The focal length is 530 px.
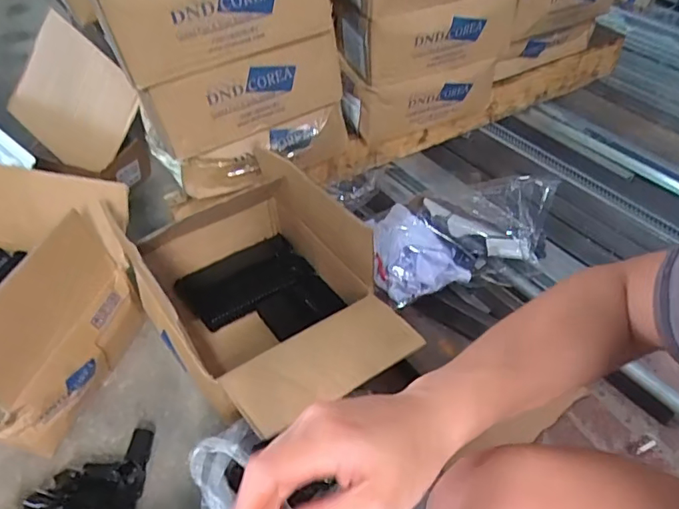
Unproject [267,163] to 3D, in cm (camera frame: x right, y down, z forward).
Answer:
(-12.0, -15.3, 89.5)

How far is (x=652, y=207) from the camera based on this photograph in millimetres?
1074

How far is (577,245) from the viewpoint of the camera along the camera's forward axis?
101.2 centimetres

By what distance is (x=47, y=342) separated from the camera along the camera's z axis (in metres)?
0.746

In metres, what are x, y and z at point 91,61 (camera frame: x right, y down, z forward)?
(-0.505, -0.394, 1.104)

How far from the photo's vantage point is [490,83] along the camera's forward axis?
1.172m

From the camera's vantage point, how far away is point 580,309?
40.7 cm

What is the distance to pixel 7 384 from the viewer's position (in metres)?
0.700

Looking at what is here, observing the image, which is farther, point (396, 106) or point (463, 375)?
point (396, 106)

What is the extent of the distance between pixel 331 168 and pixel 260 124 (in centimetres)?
22.1

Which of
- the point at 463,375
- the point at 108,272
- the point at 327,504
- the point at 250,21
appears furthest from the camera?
the point at 108,272

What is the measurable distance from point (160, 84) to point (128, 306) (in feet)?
1.243

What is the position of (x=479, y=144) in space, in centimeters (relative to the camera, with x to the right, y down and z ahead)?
(32.8, -25.8, 122.0)

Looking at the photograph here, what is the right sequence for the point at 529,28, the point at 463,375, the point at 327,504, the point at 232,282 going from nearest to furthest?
1. the point at 327,504
2. the point at 463,375
3. the point at 232,282
4. the point at 529,28

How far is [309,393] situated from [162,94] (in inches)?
18.50

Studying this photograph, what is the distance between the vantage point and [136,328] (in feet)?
3.105

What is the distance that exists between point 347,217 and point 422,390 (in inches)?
17.23

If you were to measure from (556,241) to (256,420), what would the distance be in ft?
2.178

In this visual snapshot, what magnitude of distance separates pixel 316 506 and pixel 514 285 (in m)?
0.699

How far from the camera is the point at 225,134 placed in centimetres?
86.3

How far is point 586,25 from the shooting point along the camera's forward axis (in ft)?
3.950

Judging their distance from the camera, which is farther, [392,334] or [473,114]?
[473,114]

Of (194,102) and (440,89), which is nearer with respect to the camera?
(194,102)
